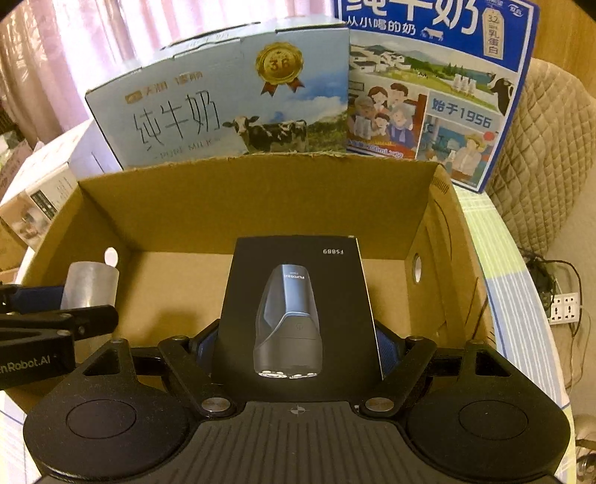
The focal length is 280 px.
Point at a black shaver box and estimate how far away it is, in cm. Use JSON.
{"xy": [297, 326], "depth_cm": 11.2}
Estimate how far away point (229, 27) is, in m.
0.22
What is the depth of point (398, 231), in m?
0.23
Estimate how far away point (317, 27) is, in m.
0.19
